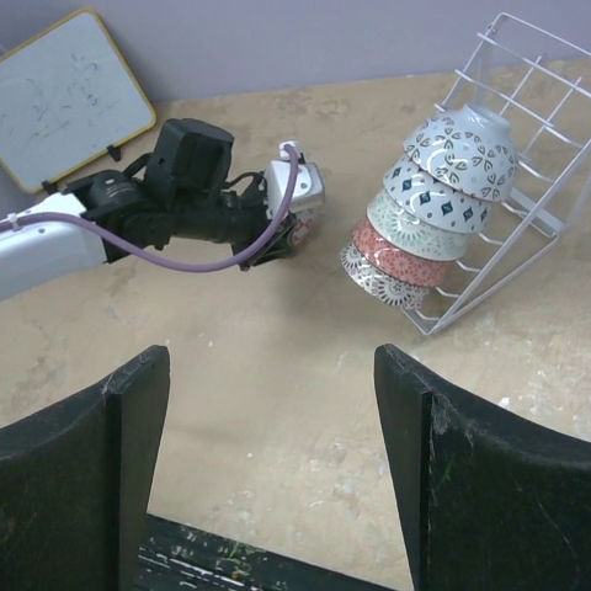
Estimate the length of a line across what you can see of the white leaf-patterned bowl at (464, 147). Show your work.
Actual size ≈ 9.4 cm
Edges: (422, 124), (514, 170)
Size in the image = sqrt((514 - 422)^2 + (170 - 124)^2) = 103 px
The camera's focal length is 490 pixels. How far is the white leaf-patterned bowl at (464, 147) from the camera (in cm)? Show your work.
Distance = focal length * actual size / size in the image = 490 * 9.4 / 103 = 44.7 cm
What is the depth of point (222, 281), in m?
0.713
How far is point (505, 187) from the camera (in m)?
0.441
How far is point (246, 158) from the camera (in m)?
0.795
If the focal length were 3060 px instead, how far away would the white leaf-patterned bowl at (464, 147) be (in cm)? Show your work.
Distance = focal length * actual size / size in the image = 3060 * 9.4 / 103 = 279.3 cm
